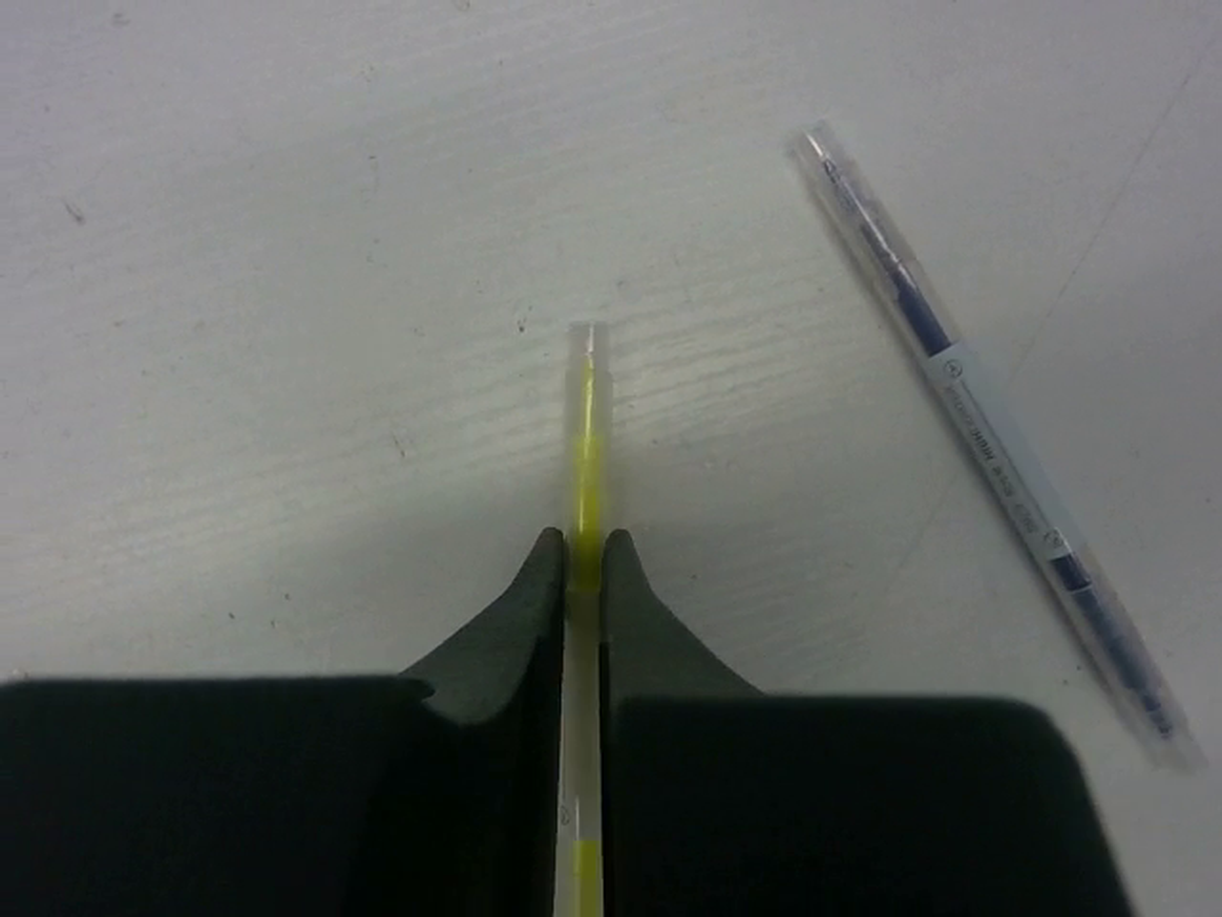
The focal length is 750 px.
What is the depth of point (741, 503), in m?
0.149
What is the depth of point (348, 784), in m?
0.032
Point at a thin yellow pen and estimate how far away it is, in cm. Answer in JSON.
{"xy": [587, 426], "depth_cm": 14.8}
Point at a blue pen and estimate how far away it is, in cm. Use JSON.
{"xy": [984, 436], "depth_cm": 15.1}
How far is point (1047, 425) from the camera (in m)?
0.151
